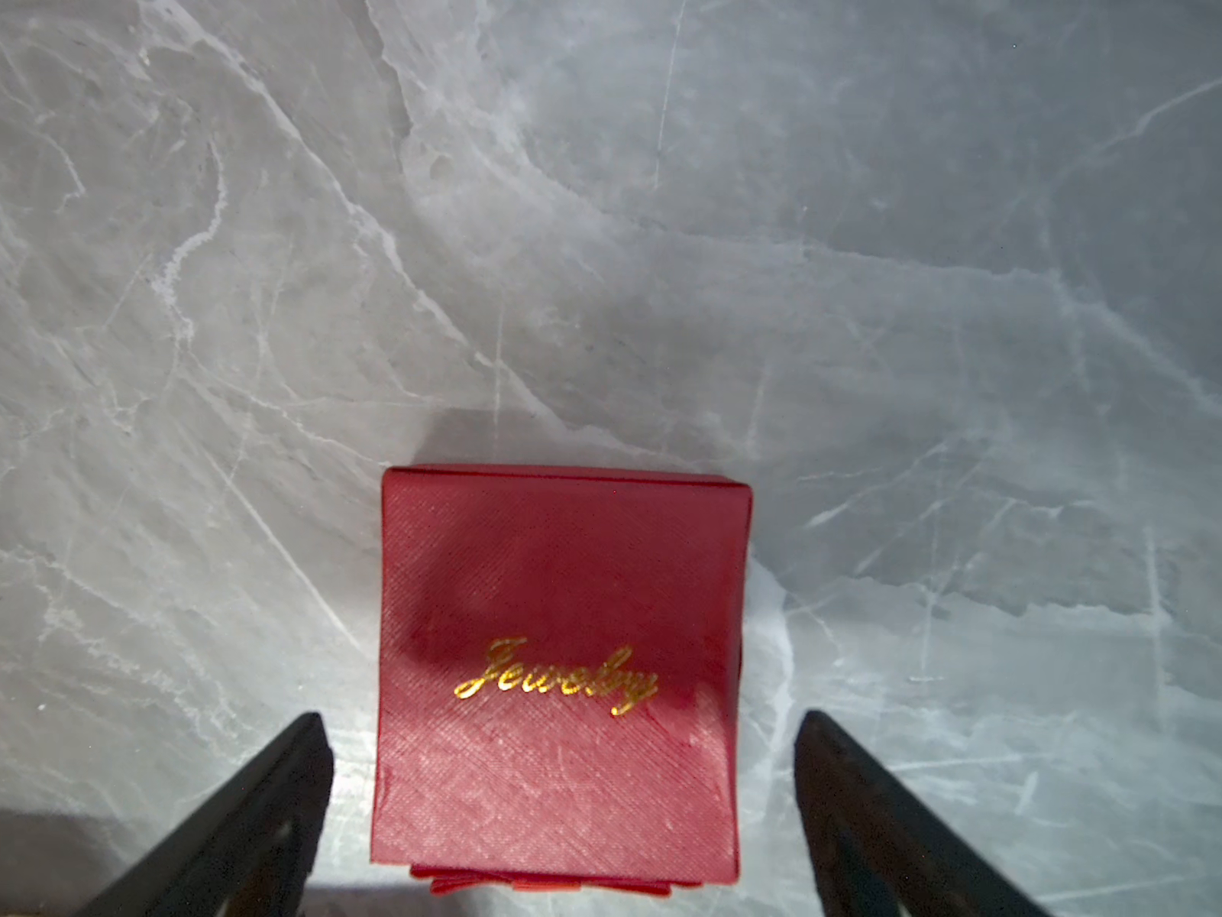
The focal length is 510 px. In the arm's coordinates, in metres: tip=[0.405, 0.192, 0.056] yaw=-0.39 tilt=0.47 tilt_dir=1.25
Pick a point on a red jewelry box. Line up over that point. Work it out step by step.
Red jewelry box: at (564, 581)
Where the gripper would land: (567, 687)
Error right in the image ≈ -0.001 m
Error up in the image ≈ 0.022 m
Image right, in the arm's axes = (cos(yaw), sin(yaw)) = (cos(-0.39), sin(-0.39)) = (0.925, -0.380)
Image up, in the arm's axes = (-sin(yaw), cos(yaw)) = (0.380, 0.925)
Move = error right * image right + error up * image up = -0.001 * (0.925, -0.380) + 0.022 * (0.380, 0.925) = (0.007, 0.021) m
Target = tip + move = (0.405, 0.192) + (0.007, 0.021) = (0.412, 0.213) m
Distance to move = sqrt(0.007^2 + 0.021^2) = 0.022 m
Already lined up (within 0.02 m)? 0.022 >= 0.02, so no
